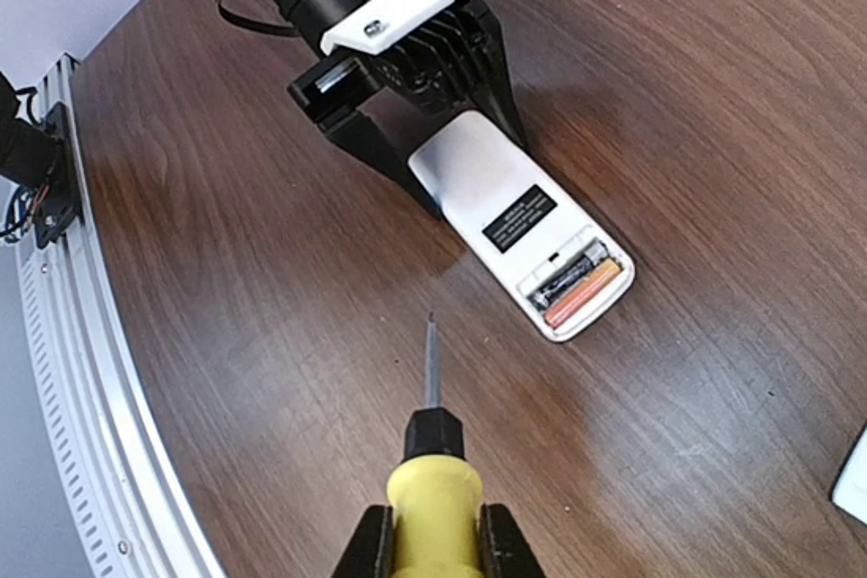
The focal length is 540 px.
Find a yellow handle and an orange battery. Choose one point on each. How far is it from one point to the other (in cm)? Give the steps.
Yellow handle: pixel (436, 491), depth ≈ 8.8 cm
Orange battery: pixel (586, 289), depth ≈ 24.3 cm
Offset in the image plane ≈ 7.6 cm
Depth offset = 24.3 - 8.8 = 15.5 cm
Total distance = √(offset in the image plane² + depth offset²) = √(7.6² + 15.5²) = 17.3 cm
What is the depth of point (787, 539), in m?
0.181
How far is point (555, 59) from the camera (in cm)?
30.8
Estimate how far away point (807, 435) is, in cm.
19.4
